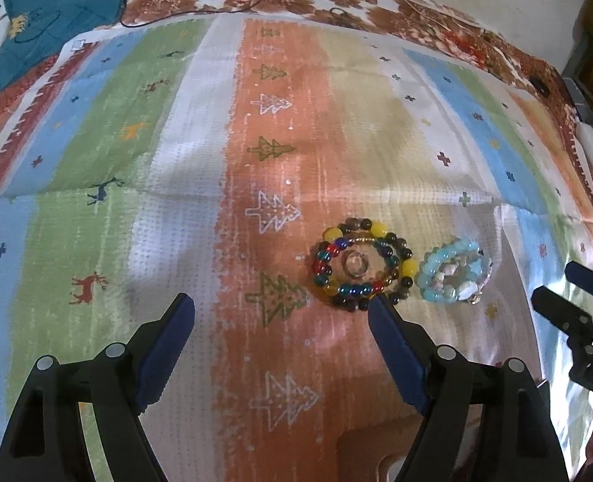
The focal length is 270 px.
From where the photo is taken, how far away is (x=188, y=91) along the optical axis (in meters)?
0.249

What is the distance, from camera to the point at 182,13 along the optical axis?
1.208 feet

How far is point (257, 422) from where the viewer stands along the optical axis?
13.3 cm

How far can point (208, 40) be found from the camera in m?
0.306

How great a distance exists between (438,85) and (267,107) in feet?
1.032

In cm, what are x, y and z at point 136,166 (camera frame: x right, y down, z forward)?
(-13.7, -6.3, 19.6)

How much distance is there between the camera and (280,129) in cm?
24.3

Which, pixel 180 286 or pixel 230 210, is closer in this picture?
pixel 180 286

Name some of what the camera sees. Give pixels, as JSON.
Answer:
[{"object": "multicolored bracelets", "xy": [364, 266]}]

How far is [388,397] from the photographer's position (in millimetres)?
156

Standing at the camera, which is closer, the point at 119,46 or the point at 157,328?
the point at 157,328

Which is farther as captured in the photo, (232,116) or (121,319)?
(232,116)

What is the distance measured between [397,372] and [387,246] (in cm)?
13.6

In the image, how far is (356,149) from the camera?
24.5 centimetres

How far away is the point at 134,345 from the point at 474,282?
22.3 centimetres

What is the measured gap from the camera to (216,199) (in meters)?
0.199

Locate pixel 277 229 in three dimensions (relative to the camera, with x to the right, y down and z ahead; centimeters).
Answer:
(-1.4, -0.9, 19.8)

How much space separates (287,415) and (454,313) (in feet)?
0.489
